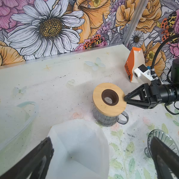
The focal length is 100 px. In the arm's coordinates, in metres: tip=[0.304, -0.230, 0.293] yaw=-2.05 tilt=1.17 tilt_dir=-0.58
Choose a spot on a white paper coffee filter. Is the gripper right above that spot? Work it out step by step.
White paper coffee filter: pixel (80, 147)
Where the gripper would land: (84, 160)
Gap right in the picture ≈ -0.011 m
Gap up in the picture ≈ 0.021 m
Picture right, in the arm's axes = (cos(yaw), sin(yaw)) = (cos(-2.05), sin(-2.05)) = (-0.461, -0.887)
Picture up, in the arm's axes = (-sin(yaw), cos(yaw)) = (0.887, -0.461)
Move = gap right · picture right + gap up · picture up = -0.011 · (-0.461, -0.887) + 0.021 · (0.887, -0.461) = (0.024, 0.000) m
Goal = tip + move = (0.304, -0.230) + (0.024, 0.000) = (0.328, -0.230) m
Distance to move = √(0.024² + 0.000²) = 0.024 m
Lined up (within 0.02 m)? 0.024 ≥ 0.02, so no
